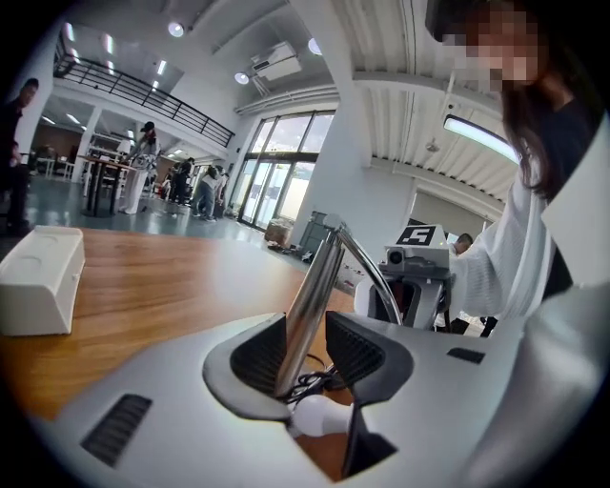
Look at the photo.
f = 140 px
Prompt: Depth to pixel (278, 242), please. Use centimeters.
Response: Close to 371.5 centimeters.

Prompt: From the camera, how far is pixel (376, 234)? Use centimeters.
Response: The depth is 281.7 centimeters.

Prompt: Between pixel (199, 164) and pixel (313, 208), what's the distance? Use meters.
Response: Around 6.496 meters.

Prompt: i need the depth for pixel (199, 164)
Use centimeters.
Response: 562.1 centimeters or so.

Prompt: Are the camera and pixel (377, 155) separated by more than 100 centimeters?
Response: yes

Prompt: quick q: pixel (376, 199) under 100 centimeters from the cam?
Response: no

